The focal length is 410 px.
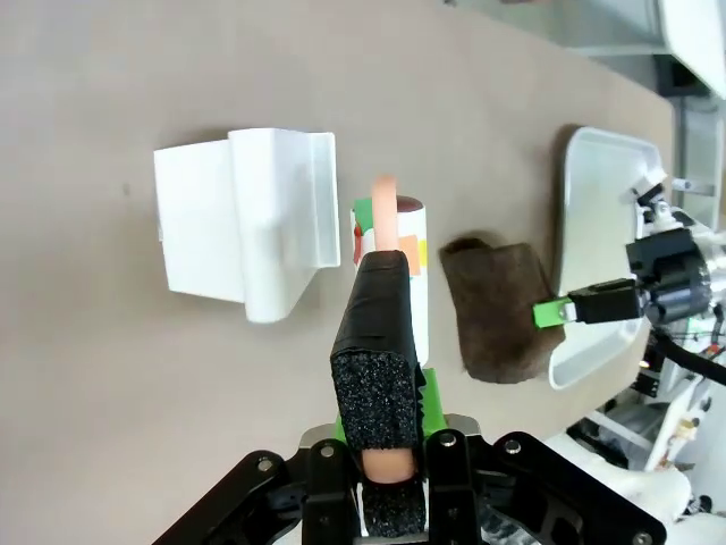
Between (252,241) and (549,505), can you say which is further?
(252,241)

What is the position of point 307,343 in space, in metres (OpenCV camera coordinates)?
(-0.055, 0.043, 0.355)

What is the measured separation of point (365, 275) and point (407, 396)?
0.06m

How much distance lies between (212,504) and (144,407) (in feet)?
0.86

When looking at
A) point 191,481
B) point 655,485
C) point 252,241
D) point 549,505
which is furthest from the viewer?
point 655,485

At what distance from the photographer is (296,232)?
0.25m

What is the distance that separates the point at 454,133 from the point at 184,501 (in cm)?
44.3

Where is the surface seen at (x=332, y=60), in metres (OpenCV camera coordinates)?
(-0.030, -0.187, 0.292)

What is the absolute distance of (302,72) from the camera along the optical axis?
0.28 meters

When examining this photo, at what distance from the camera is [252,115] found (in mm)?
277

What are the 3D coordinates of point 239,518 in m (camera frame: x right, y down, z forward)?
(-0.032, 0.054, 0.085)

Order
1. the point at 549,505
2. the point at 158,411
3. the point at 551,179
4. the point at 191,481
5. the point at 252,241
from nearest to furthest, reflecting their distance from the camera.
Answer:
1. the point at 549,505
2. the point at 252,241
3. the point at 158,411
4. the point at 191,481
5. the point at 551,179

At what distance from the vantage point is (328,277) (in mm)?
347

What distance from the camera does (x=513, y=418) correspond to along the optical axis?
55.5 centimetres

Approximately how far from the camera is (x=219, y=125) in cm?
26.7

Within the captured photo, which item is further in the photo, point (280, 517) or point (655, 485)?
point (655, 485)

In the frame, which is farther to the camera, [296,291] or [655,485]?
[655,485]

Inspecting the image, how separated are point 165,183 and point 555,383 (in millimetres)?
548

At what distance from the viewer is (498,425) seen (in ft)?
1.78

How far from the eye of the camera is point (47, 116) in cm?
20.0

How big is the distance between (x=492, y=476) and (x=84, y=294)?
289mm

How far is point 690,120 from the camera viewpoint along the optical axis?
251.4 centimetres

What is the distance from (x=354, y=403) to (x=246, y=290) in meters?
0.14
